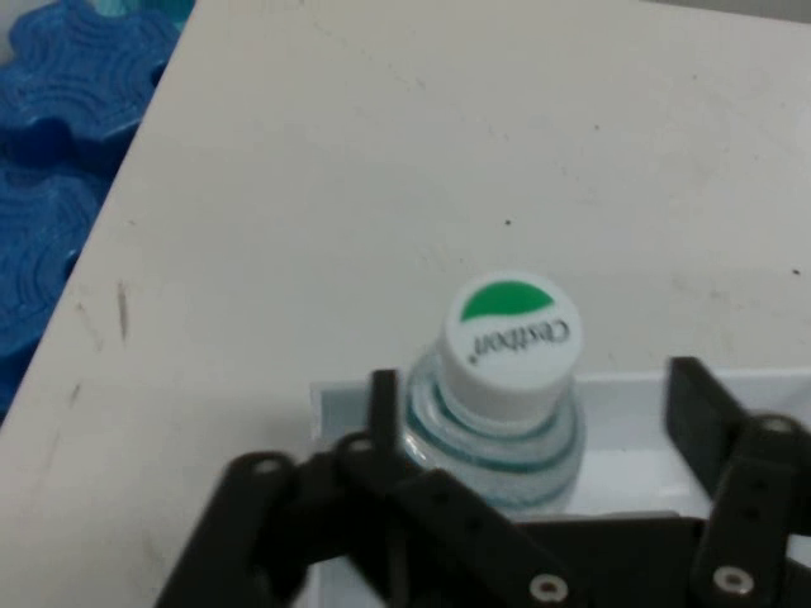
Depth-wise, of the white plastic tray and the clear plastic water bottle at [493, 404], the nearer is the clear plastic water bottle.
